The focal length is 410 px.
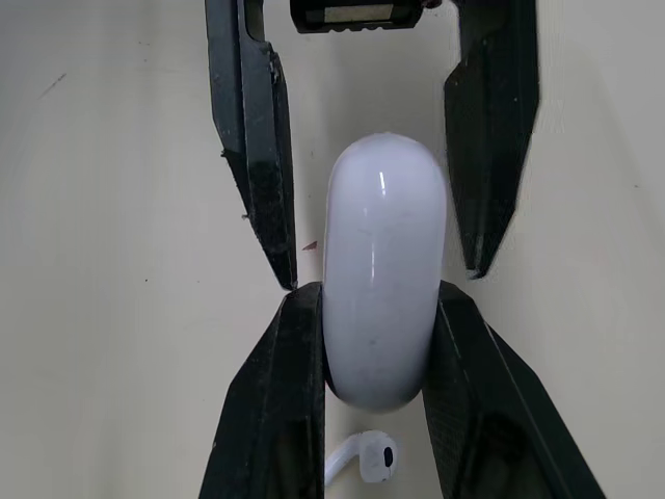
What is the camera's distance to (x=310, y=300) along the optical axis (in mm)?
77

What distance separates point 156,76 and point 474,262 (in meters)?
0.18

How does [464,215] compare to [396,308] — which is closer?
[396,308]

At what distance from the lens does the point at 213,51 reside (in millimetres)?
85

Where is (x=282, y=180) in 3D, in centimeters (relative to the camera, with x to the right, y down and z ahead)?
(-1.1, -1.5, 8.4)

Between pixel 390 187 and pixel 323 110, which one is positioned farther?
pixel 323 110

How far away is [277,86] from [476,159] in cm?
4.7

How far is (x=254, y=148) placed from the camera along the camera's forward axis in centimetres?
8.3

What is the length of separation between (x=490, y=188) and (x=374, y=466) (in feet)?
0.35

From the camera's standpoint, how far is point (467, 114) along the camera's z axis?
0.10m

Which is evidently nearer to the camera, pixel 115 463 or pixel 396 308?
pixel 396 308

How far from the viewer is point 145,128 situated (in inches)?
7.25

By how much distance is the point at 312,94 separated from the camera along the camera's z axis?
0.623ft

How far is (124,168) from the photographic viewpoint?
179 mm

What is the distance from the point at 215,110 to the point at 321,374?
5.8 centimetres

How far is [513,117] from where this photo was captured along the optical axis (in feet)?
0.28

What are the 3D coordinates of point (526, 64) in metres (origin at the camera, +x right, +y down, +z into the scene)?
(0.040, -0.039, 0.083)

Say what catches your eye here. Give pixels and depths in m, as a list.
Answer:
- case (386, 208): 0.068 m
